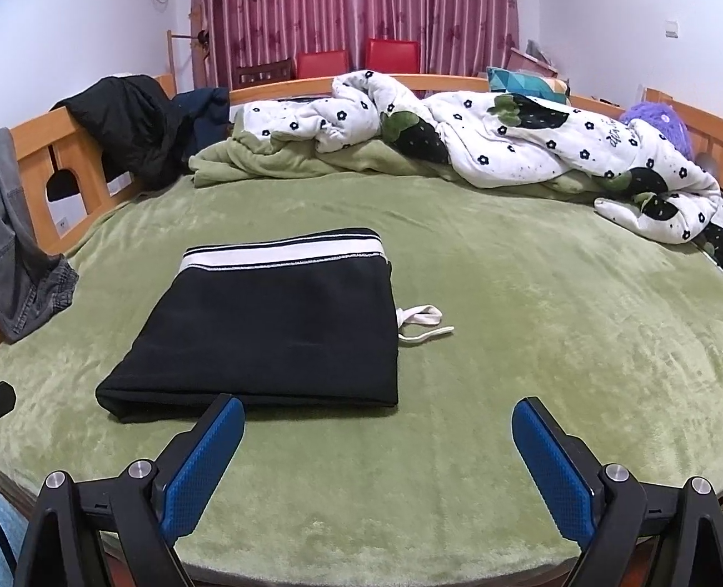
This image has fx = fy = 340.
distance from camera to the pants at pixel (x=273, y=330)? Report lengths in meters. 0.354 metres
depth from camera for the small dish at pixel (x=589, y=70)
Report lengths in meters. I don't see a small dish.
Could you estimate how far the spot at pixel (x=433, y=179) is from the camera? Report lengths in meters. 0.816 metres
